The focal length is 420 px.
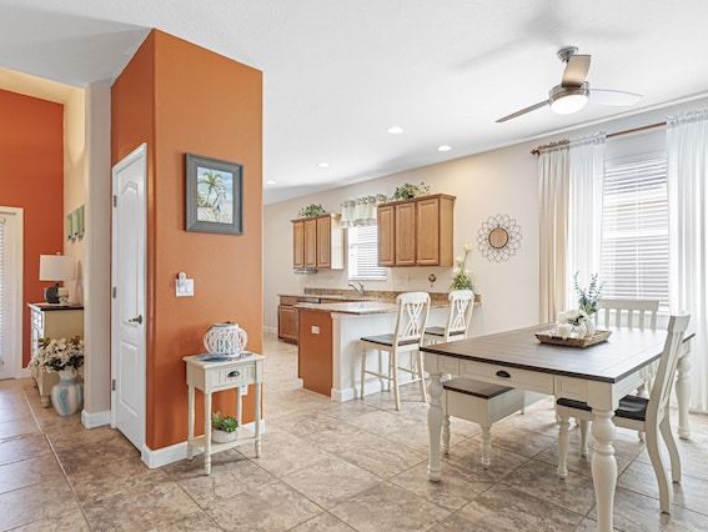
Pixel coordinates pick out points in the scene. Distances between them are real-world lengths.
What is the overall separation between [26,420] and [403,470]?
3167 mm

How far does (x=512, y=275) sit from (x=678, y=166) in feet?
6.13

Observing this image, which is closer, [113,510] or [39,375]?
[113,510]

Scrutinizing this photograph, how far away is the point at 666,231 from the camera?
4.01 metres

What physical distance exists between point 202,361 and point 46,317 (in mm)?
2406

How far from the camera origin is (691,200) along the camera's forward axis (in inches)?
147

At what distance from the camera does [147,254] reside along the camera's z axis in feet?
8.78

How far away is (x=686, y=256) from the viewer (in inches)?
148

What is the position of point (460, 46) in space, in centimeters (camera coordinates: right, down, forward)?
(73, -150, 293)

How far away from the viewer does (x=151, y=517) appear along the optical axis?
2.07 m

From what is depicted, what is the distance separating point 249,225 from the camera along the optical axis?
3061 millimetres

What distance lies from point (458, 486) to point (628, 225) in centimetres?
326

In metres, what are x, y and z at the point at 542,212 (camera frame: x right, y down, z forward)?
(2.08, -0.58, 4.68)

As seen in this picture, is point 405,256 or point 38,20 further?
point 405,256

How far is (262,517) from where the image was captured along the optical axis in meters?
2.08

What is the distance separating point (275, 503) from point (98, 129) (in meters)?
3.09

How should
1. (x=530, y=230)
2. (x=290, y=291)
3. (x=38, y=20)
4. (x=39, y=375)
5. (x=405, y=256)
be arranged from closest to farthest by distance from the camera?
1. (x=38, y=20)
2. (x=39, y=375)
3. (x=530, y=230)
4. (x=405, y=256)
5. (x=290, y=291)

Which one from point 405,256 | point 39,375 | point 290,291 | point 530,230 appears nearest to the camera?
point 39,375

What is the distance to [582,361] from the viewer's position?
2.14m

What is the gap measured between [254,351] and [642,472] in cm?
261

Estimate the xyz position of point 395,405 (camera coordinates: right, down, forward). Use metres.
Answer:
(0.38, 1.28, 3.83)

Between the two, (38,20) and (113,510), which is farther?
(38,20)

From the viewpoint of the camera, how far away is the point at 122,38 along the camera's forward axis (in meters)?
2.76
